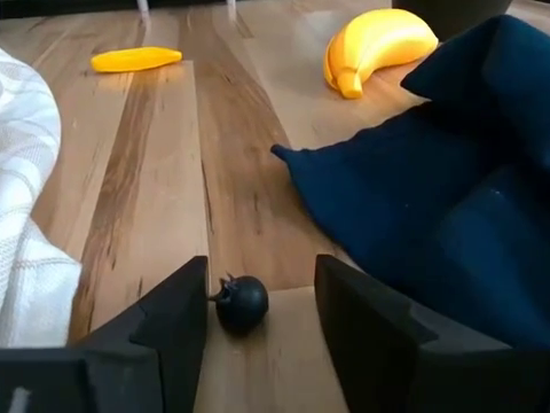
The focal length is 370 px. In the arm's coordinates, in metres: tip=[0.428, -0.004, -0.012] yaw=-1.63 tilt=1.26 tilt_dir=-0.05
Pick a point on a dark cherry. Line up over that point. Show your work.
Dark cherry: at (242, 303)
Going straight down, the gripper lands at: (267, 287)
Offset right in the picture ~ -0.007 m
Offset up in the picture ~ -0.012 m
Picture right, in the arm's axes = (cos(yaw), sin(yaw)) = (cos(-1.63), sin(-1.63)) = (-0.059, -0.998)
Picture up, in the arm's axes = (-sin(yaw), cos(yaw)) = (0.998, -0.059)
Move = offset right * picture right + offset up * picture up = -0.007 * (-0.059, -0.998) + (-0.012) * (0.998, -0.059) = (-0.012, 0.008) m
Goal = tip + move = (0.428, -0.004) + (-0.012, 0.008) = (0.416, 0.004) m
Distance to move = sqrt((-0.012)**2 + 0.008**2) = 0.014 m
Already lined up (within 0.02 m)? 0.014 < 0.02, so yes
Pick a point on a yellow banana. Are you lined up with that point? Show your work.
Yellow banana: at (376, 43)
Going straight down, the gripper lands at: (267, 287)
Offset right in the picture ~ 0.079 m
Offset up in the picture ~ 0.164 m
Picture right, in the arm's axes = (cos(yaw), sin(yaw)) = (cos(-1.63), sin(-1.63)) = (-0.059, -0.998)
Picture up, in the arm's axes = (-sin(yaw), cos(yaw)) = (0.998, -0.059)
Move = offset right * picture right + offset up * picture up = 0.079 * (-0.059, -0.998) + 0.164 * (0.998, -0.059) = (0.159, -0.089) m
Goal = tip + move = (0.428, -0.004) + (0.159, -0.089) = (0.587, -0.093) m
Distance to move = sqrt(0.159**2 + (-0.089)**2) = 0.182 m
Lined up (within 0.02 m)? 0.182 >= 0.02, so no
